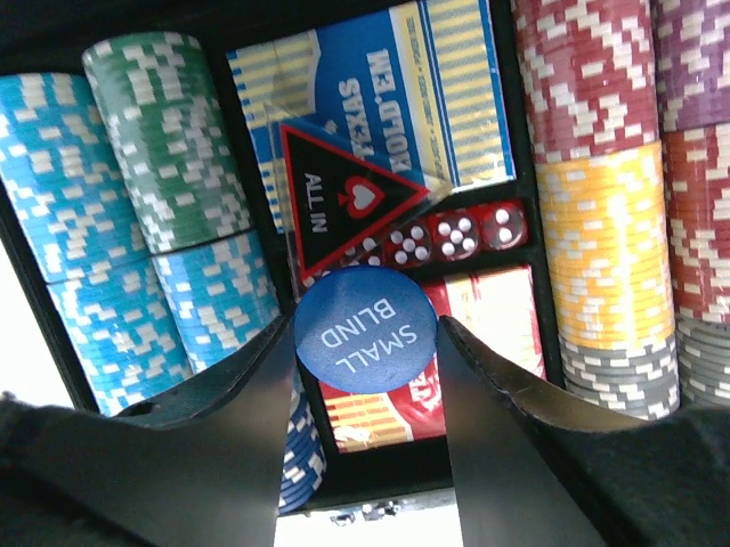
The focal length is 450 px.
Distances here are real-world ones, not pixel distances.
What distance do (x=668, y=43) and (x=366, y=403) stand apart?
6.44 inches

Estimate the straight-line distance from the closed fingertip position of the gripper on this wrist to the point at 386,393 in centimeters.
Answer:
4.5

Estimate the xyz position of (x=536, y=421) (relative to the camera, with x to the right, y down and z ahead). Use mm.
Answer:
(24, 21, 64)

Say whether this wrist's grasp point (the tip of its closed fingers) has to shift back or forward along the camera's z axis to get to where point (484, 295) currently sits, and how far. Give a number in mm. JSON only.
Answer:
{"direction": "forward", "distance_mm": 20}

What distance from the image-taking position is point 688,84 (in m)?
0.138

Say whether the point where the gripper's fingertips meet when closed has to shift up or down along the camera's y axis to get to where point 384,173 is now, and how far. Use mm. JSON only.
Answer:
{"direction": "up", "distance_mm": 52}

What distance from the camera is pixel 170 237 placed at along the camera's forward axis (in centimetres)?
15.1

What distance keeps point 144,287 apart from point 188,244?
0.032m

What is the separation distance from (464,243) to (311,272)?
0.057 meters

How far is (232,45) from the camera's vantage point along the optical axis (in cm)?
15.1

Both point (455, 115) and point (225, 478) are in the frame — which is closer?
point (225, 478)

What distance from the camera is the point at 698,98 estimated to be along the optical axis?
13.8cm

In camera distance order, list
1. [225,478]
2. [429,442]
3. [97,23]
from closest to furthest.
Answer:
1. [225,478]
2. [97,23]
3. [429,442]

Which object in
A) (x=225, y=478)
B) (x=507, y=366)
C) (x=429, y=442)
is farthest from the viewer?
(x=429, y=442)

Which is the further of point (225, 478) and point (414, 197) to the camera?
point (414, 197)

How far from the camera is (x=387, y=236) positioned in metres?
0.160

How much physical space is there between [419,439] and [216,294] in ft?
0.334

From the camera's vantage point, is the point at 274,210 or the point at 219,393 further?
the point at 274,210

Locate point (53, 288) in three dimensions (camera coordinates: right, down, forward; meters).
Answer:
(-0.114, 0.005, 0.158)

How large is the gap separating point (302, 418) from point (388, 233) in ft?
0.271

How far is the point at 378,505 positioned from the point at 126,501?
16.1cm

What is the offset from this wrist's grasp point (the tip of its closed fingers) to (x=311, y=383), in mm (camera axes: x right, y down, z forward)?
(-23, 27, 33)

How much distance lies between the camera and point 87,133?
15.3 cm

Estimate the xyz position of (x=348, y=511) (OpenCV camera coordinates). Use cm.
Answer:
(-0.9, 10.1, 19.0)

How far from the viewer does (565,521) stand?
5.7cm

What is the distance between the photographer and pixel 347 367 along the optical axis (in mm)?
141

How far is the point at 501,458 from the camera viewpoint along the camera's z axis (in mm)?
73
